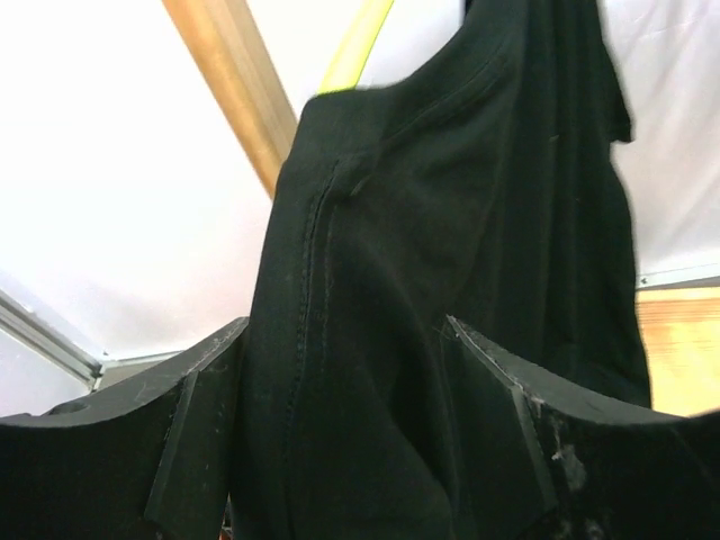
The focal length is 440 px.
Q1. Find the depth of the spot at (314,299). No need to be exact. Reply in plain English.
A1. The spot at (314,299) appears at a camera distance of 11 cm.

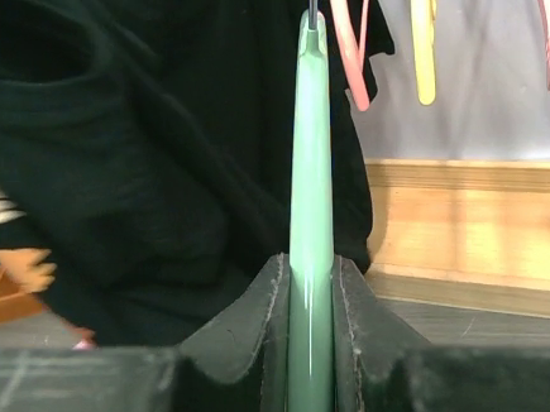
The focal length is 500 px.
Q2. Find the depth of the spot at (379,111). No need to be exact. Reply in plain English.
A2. The spot at (379,111) appears at a camera distance of 82 cm.

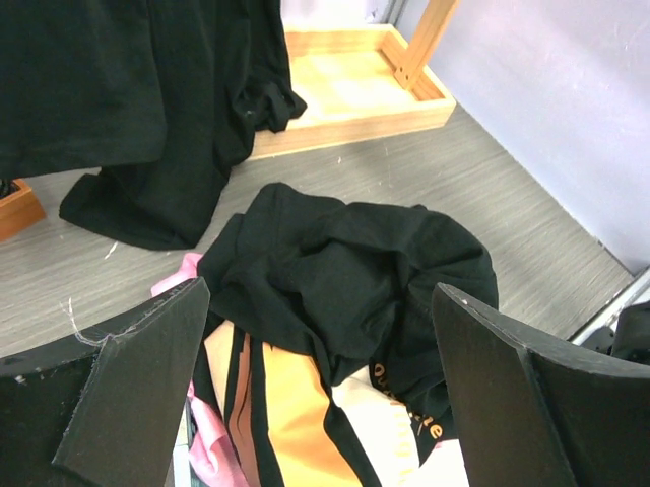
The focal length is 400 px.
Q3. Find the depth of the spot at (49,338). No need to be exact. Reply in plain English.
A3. The spot at (49,338) appears at a camera distance of 39 cm.

